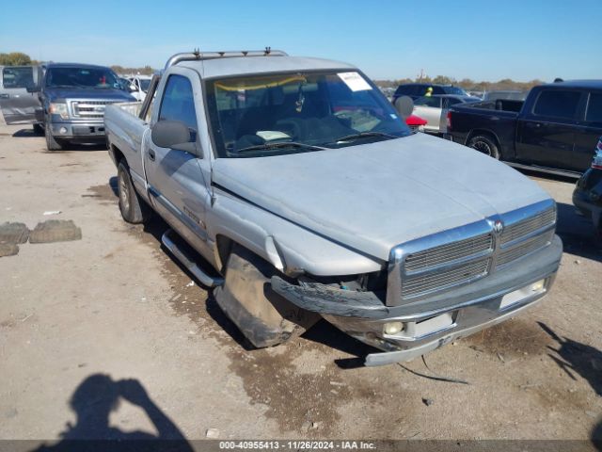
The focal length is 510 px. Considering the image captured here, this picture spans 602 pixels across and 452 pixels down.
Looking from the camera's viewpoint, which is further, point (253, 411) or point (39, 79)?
point (39, 79)

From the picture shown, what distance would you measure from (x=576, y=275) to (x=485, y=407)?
8.23 feet

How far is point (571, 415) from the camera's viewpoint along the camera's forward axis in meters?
2.99

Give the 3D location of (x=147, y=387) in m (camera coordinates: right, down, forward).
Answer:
(-0.98, 1.03, 3.27)

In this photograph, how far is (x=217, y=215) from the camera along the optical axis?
348cm

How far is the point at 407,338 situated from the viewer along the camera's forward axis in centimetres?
281

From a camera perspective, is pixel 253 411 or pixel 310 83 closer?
pixel 253 411

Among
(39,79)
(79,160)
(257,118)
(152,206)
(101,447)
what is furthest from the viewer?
(39,79)

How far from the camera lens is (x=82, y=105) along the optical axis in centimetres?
1100

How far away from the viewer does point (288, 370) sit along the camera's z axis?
11.3 feet

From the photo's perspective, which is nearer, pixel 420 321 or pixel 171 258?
pixel 420 321

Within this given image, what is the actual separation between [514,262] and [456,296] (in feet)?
1.94

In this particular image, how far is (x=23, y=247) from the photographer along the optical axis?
573 cm

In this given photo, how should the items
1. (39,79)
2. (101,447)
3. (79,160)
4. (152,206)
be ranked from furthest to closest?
1. (39,79)
2. (79,160)
3. (152,206)
4. (101,447)

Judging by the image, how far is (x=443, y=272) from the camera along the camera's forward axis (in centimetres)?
277

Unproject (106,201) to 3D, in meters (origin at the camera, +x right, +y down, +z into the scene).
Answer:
(-2.89, -0.36, 7.59)

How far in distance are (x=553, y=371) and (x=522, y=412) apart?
1.80 ft

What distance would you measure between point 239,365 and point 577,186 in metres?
4.10

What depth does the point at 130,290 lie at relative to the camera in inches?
183

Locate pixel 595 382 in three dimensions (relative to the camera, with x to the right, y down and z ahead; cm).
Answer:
(190, 101, 328)

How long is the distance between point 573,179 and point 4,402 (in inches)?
362

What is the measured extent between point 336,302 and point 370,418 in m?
0.80

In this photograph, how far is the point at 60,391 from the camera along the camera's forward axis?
128 inches
